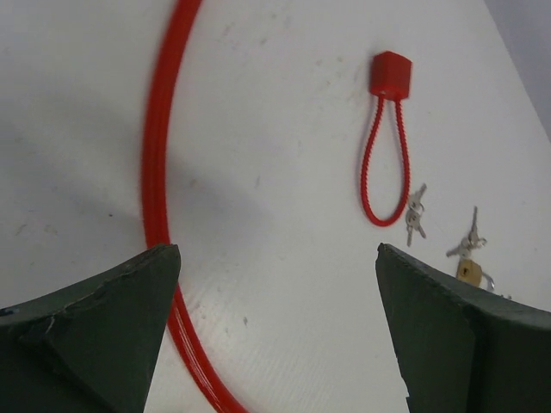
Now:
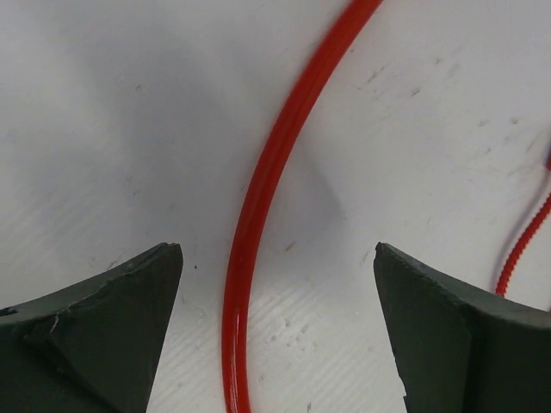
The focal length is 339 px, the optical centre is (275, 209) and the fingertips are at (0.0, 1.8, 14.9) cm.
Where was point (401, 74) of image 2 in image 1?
[248, 27]
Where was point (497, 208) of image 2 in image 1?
[345, 126]
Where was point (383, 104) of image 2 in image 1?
[241, 52]
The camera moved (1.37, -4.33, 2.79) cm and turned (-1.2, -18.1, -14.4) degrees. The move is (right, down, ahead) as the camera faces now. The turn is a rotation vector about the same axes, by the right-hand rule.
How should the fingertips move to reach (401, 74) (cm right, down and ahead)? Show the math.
Same point in image 1: (248, 27)
Lens distortion: small
Corrected for the turn = (248, 27) rotated by (1.2, 18.1, 14.4) degrees = (407, 22)
Disparity in y = 22 - 74 = -52 px
Pixels from centre = 22 - 209 = -187 px
Depth = (focal length * move down - pixels from centre * move ahead) / disparity = (339 * (-4.33) - (-187) * 2.79) / (-52) = (-1467.87 - (-521.73)) / (-52) = -946.14 / (-52) = 18.2 cm
Right of the camera: about 6.8 cm
Down from the camera: about -7.4 cm
Offset = (right, down, depth) - fingertips = (6.8, -7.4, 18.2) - (0.0, 1.8, 14.9) = (6.8, -9.2, 3.3) cm
Is that point where the fingertips would close? no
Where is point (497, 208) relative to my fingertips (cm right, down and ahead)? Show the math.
Same point in image 1: (345, 126)
Lens distortion: small
Corrected for the turn = (345, 126) rotated by (1.2, 18.1, 14.4) degrees = (492, 144)
Disparity in y = 144 - 208 = -64 px
Pixels from centre = 144 - 209 = -65 px
Depth = (focal length * move down - pixels from centre * move ahead) / disparity = (339 * (-4.33) - (-65) * 2.79) / (-64) = (-1467.87 - (-181.35)) / (-64) = -1286.52 / (-64) = 20.1 cm
Right of the camera: about 13.3 cm
Down from the camera: about -0.1 cm
Offset = (right, down, depth) - fingertips = (13.3, -0.1, 20.1) - (0.0, 1.8, 14.9) = (13.3, -1.9, 5.2) cm
Is that point where the fingertips would close? no
